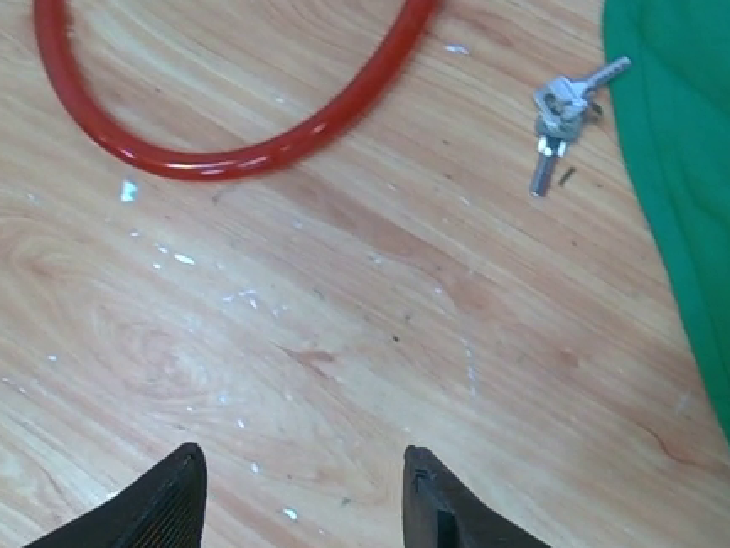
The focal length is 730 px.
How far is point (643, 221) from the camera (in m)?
0.310
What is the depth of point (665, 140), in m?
0.302
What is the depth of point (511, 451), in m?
0.318
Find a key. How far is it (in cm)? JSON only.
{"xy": [558, 113], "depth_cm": 30.8}
